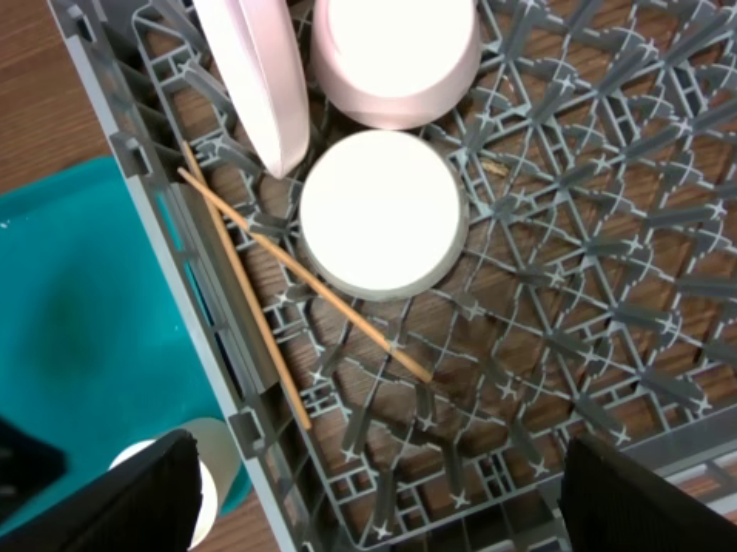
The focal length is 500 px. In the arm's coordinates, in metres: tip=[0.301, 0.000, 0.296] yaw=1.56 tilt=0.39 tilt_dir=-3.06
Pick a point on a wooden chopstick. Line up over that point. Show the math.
Wooden chopstick: at (403, 356)
Where the gripper would land: (395, 306)
Offset right in the picture: about 0.005 m
Offset up in the picture: about -0.033 m
Picture right, in the arm's axes = (cos(yaw), sin(yaw)) = (cos(1.56), sin(1.56)) = (0.011, 1.000)
Picture up, in the arm's axes = (-sin(yaw), cos(yaw)) = (-1.000, 0.011)
Move = offset right * picture right + offset up * picture up = 0.005 * (0.011, 1.000) + (-0.033) * (-1.000, 0.011) = (0.033, 0.005) m
Goal = tip + move = (0.301, 0.000) + (0.033, 0.005) = (0.334, 0.005) m
Distance to move = sqrt(0.033^2 + 0.005^2) = 0.033 m
Lined up to begin with (within 0.02 m)? 0.033 >= 0.02, so no
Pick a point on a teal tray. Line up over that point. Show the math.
Teal tray: at (39, 261)
Where the gripper would land: (395, 306)
Offset right in the picture: about -0.298 m
Offset up in the picture: about 0.033 m
Picture right, in the arm's axes = (cos(yaw), sin(yaw)) = (cos(1.56), sin(1.56)) = (0.011, 1.000)
Picture up, in the arm's axes = (-sin(yaw), cos(yaw)) = (-1.000, 0.011)
Move = offset right * picture right + offset up * picture up = -0.298 * (0.011, 1.000) + 0.033 * (-1.000, 0.011) = (-0.036, -0.298) m
Goal = tip + move = (0.301, 0.000) + (-0.036, -0.298) = (0.265, -0.298) m
Distance to move = sqrt((-0.036)^2 + (-0.298)^2) = 0.300 m
Lined up to begin with (within 0.02 m)? 0.300 >= 0.02, so no
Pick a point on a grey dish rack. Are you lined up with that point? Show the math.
Grey dish rack: at (700, 352)
Where the gripper would land: (395, 306)
Offset right in the picture: about 0.231 m
Offset up in the picture: about -0.032 m
Picture right, in the arm's axes = (cos(yaw), sin(yaw)) = (cos(1.56), sin(1.56)) = (0.011, 1.000)
Picture up, in the arm's axes = (-sin(yaw), cos(yaw)) = (-1.000, 0.011)
Move = offset right * picture right + offset up * picture up = 0.231 * (0.011, 1.000) + (-0.032) * (-1.000, 0.011) = (0.035, 0.231) m
Goal = tip + move = (0.301, 0.000) + (0.035, 0.231) = (0.336, 0.231) m
Distance to move = sqrt(0.035^2 + 0.231^2) = 0.234 m
Lined up (within 0.02 m)? 0.234 >= 0.02, so no
